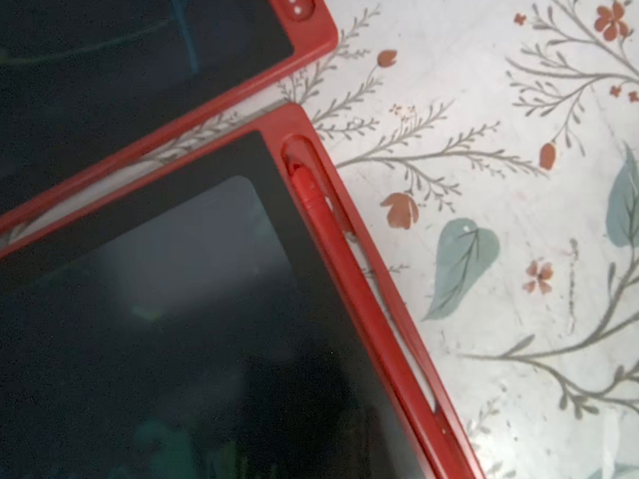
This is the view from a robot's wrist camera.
How far from the camera would you say the point at (193, 277) is?
(1) 17.0 centimeters (2) 11.1 centimeters
=> 2
how far apart the point at (304, 196) and the point at (173, 400)
(1) 32.1 centimeters (2) 19.0 centimeters (3) 6.6 centimeters (4) 11.2 centimeters
=> 3
The point at (163, 71) is how far from the camera?
(1) 98.2 centimeters (2) 47.7 centimeters (3) 23.2 centimeters (4) 11.3 centimeters
=> 4
So how far away from us is the point at (173, 400) in this picture?
(1) 5.5 centimeters (2) 11.0 centimeters
=> 2
